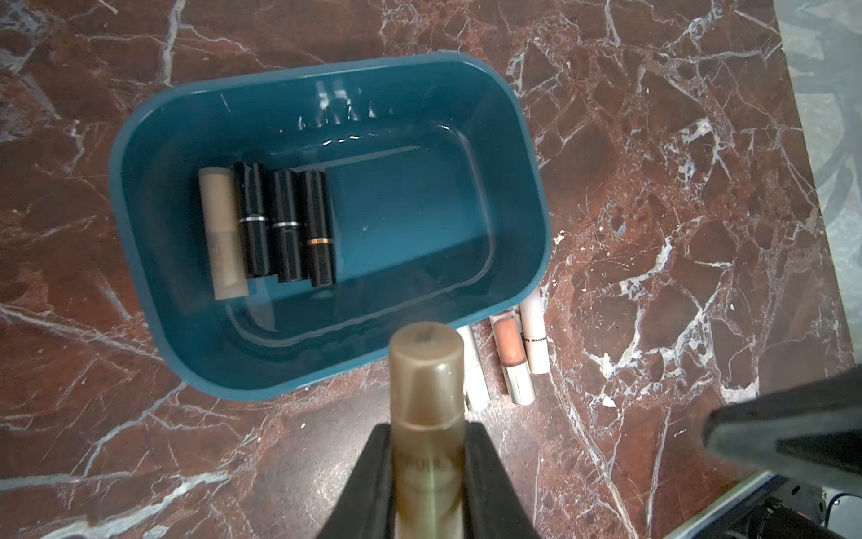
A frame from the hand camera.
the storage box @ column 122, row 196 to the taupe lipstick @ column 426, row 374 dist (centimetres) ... 18.7
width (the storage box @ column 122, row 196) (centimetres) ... 17.0
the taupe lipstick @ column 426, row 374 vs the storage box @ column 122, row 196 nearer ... taupe lipstick
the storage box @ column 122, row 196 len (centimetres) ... 24.8
